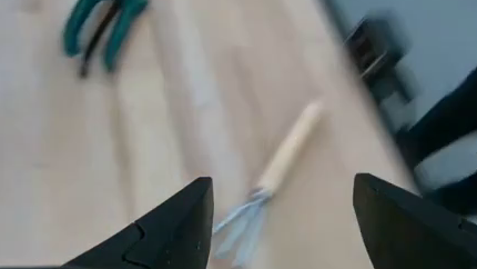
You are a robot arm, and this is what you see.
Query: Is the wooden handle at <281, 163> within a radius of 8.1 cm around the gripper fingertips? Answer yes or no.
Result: no
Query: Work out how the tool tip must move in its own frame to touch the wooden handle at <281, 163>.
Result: right by 1.6 cm, then down by 7.5 cm, then forward by 17.0 cm
